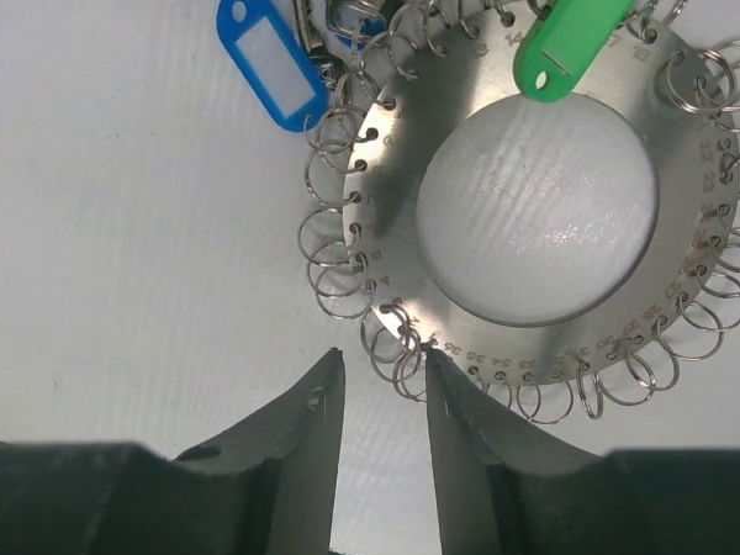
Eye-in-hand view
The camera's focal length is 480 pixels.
Prompt: Should a centred tool travel towards or away from the right side of the frame to grab the blue tag at (257, 37)? Return JSON.
Response: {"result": "away from"}

Prompt: If the camera swivels sideways, in which direction, left or right, is the blue tag at (257, 37) lost before it is ever centred? Return JSON.
Response: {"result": "right"}

Prompt: If the gripper is at the image centre, which way, left or right, must it move in the image to reach the green-tagged key at (558, 49)? Return JSON.
Response: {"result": "right"}

Prompt: If this photo were flipped top-to-bottom, on which side would the green-tagged key at (558, 49) appear, right or left? Return JSON.
Response: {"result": "right"}

